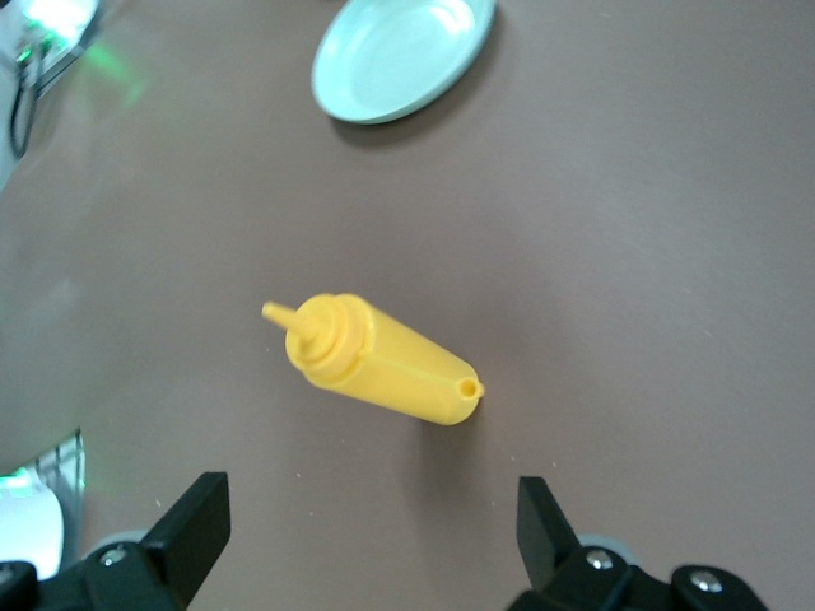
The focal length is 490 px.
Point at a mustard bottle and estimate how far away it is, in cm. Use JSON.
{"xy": [383, 363], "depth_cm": 23.5}
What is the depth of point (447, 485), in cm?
32.9
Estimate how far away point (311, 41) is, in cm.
59.1
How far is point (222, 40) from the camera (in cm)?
70.8
